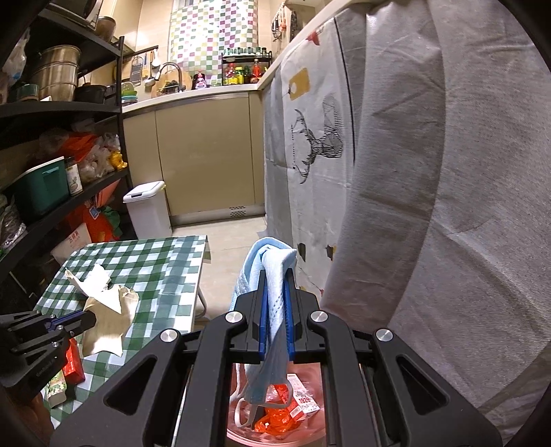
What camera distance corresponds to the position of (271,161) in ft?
3.020

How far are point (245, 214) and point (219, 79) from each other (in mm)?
1186

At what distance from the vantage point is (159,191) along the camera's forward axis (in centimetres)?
100.4

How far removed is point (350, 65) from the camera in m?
0.245

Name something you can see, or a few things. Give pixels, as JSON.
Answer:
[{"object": "pink bucket", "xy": [276, 435]}, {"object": "blue face mask", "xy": [272, 261]}]

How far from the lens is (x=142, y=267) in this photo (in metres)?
0.422

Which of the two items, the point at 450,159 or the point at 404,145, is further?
the point at 404,145

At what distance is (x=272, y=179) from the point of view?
3.008 feet

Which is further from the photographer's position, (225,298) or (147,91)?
(147,91)

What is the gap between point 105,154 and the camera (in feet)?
2.825

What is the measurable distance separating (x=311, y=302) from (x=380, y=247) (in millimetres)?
190

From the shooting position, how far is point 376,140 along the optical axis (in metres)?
0.210

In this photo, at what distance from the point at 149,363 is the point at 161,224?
1140 millimetres

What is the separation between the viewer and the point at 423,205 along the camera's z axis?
0.621 feet

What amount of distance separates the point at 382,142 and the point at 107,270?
61.6 centimetres

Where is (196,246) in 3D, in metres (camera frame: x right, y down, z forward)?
(-0.200, 0.054, 0.508)

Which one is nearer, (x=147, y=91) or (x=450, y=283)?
(x=450, y=283)

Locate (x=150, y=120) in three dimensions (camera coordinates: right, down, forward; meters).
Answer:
(-0.716, -0.600, 0.947)
